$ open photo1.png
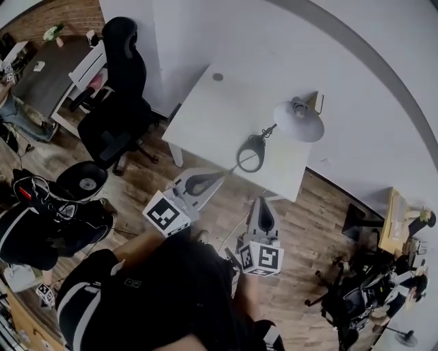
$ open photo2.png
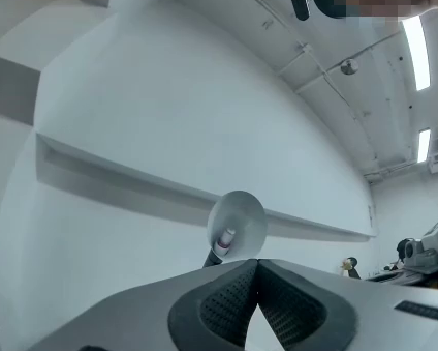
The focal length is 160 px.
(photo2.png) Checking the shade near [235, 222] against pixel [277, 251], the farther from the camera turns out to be pixel [277, 251].
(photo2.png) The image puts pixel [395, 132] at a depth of 1.70 meters.
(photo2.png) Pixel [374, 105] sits 1.55 meters from the camera.
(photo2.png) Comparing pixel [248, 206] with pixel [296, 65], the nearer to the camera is pixel [248, 206].
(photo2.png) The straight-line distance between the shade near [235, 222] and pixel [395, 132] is 3.56 meters.
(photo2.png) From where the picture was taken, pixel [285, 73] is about 1.55 meters away.
